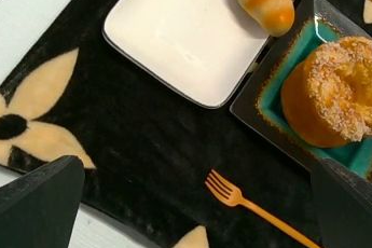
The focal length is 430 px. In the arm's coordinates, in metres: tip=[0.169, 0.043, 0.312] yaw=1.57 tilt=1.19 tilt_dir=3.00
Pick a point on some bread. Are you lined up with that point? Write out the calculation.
Bread: pixel (357, 95)
Going straight down, the gripper lands at: (108, 211)
Offset right in the image: about 0.255 m
Offset up in the image: about 0.129 m
Image right, in the arm's axes = (cos(yaw), sin(yaw)) = (cos(1.57), sin(1.57)) = (0.001, 1.000)
Image up, in the arm's axes = (-sin(yaw), cos(yaw)) = (-1.000, 0.001)
Move = offset right * image right + offset up * image up = 0.255 * (0.001, 1.000) + 0.129 * (-1.000, 0.001) = (-0.129, 0.255) m
Goal = tip + move = (0.169, 0.043) + (-0.129, 0.255) = (0.040, 0.298) m
Length of the move = sqrt((-0.129)^2 + 0.255^2) = 0.286 m
Lined up (within 0.02 m)? 0.286 >= 0.02, so no
